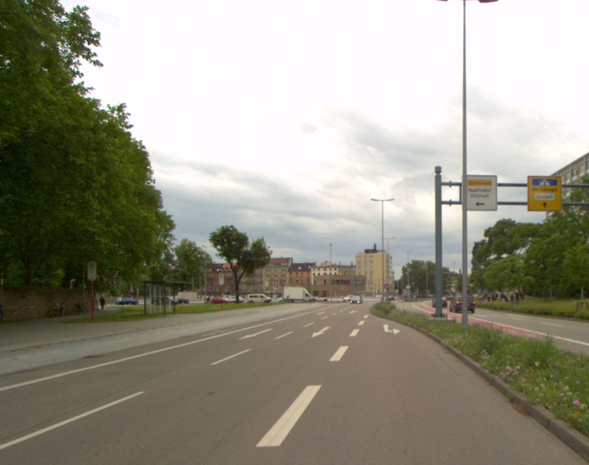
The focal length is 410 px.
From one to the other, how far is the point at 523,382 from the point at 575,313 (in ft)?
79.4

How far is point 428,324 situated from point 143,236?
21.1 meters

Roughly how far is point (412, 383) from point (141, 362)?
27.6ft

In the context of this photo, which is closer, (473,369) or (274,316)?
(473,369)

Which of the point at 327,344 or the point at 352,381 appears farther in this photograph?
the point at 327,344

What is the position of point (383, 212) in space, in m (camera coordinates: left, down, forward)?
(-10.32, -2.28, 45.42)

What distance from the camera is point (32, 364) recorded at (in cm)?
1302

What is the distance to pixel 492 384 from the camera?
587 centimetres

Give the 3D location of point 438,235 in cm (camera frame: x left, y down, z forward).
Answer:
(-705, 8, 1890)

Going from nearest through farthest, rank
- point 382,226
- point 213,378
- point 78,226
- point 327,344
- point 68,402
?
point 68,402
point 213,378
point 327,344
point 78,226
point 382,226

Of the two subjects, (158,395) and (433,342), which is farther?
(433,342)

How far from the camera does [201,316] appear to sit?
3160 centimetres

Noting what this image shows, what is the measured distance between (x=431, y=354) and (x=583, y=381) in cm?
508

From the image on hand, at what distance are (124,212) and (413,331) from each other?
20780mm

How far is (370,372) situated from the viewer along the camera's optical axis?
27.8ft

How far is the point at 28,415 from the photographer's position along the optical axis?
23.1ft

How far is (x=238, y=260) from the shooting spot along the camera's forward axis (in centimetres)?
5973

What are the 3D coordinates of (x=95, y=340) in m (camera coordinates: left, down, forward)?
(8.07, 4.64, 18.61)

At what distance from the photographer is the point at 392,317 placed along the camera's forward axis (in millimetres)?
24025

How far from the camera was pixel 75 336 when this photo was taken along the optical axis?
18806mm

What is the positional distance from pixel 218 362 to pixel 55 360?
5.53 metres

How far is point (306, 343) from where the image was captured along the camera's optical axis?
14.7 metres

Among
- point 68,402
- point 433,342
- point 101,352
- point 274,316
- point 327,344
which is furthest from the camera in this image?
point 274,316
